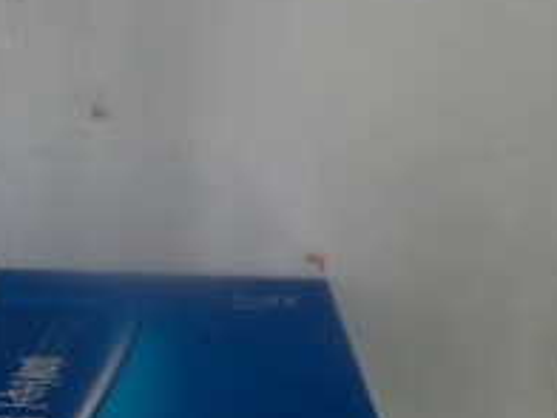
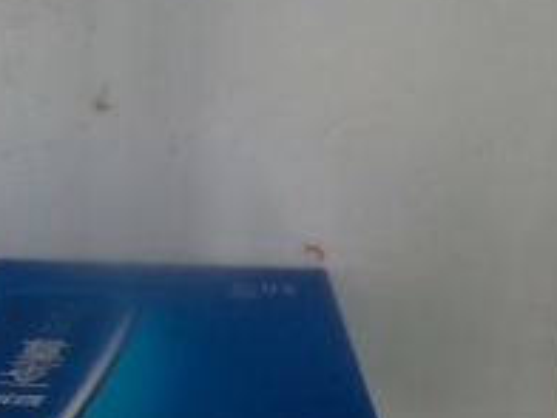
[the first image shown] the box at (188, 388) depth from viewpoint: 22.9cm
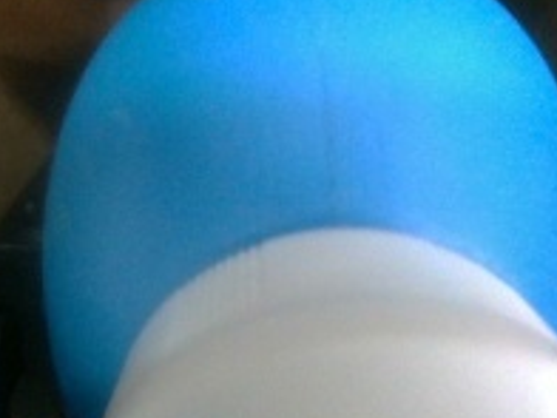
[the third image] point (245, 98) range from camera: 7.5cm
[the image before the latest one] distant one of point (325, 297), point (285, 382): point (325, 297)
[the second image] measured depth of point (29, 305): 27.4cm
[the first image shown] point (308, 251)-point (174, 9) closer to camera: point (174, 9)
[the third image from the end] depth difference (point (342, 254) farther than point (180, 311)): 4.5cm
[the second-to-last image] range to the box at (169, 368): 23.4cm
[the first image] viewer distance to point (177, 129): 30.3cm
